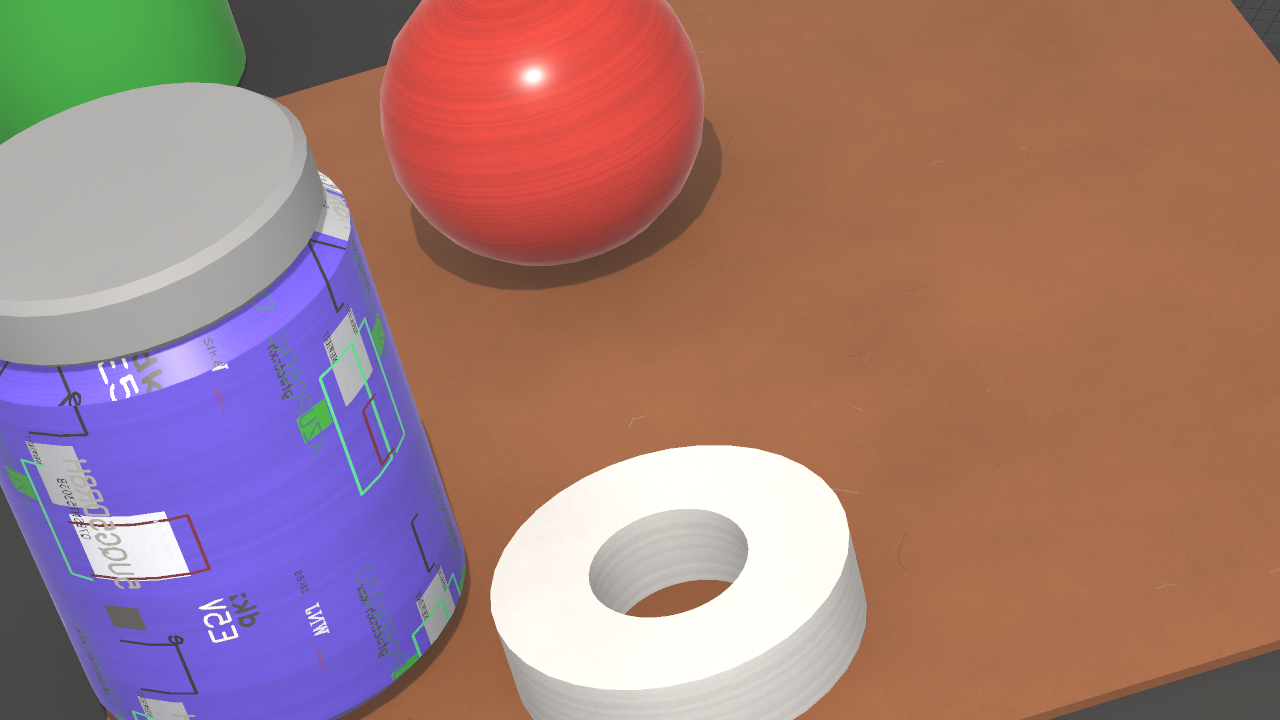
### Give me the range from the camera to the jar seen at [211, 414].
[A] 55 cm [B] 83 cm
A

### In the actual world, the jar seen at [211, 414] is how far from pixel [58, 61]?
[A] 16 cm [B] 26 cm [C] 42 cm [D] 68 cm
B

### From this vantage point, how far off is pixel [41, 276]?
[A] 35 cm [B] 55 cm
B

### Judging by depth only, is pixel [1126, 241] nearer to the viewer than pixel [58, 61]?
[A] Yes [B] No
A

### Compute the norm of the vector from pixel [41, 276] to pixel [1, 508].
[A] 5 cm [B] 16 cm [C] 30 cm [D] 8 cm
B

